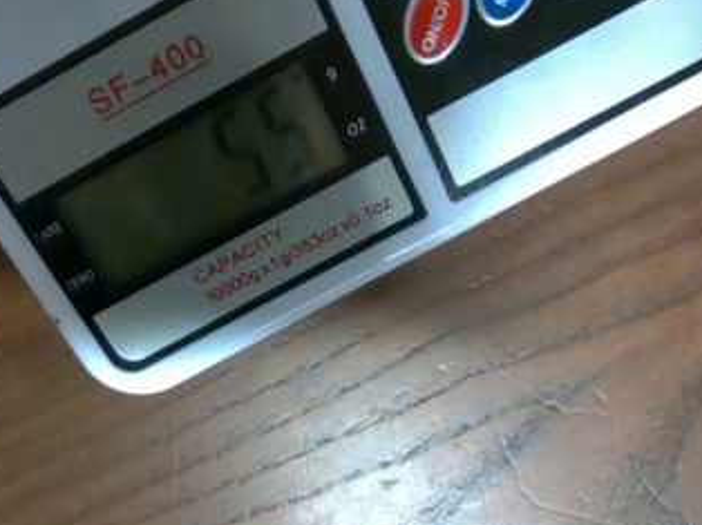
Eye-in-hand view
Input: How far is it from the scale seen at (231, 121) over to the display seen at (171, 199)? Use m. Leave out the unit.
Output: 0.018
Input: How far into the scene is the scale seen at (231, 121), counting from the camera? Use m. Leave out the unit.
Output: 0.132
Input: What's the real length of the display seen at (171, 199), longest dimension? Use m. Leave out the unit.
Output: 0.052
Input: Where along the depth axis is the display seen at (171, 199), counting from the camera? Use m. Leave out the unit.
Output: 0.136
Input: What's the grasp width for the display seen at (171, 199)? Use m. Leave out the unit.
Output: 0.021
